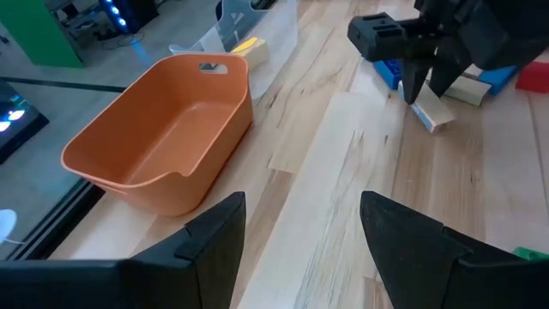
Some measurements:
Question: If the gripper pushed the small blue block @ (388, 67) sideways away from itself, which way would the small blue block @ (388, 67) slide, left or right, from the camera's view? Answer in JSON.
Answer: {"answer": "right"}

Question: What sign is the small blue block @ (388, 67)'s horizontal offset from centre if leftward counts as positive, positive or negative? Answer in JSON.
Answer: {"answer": "negative"}

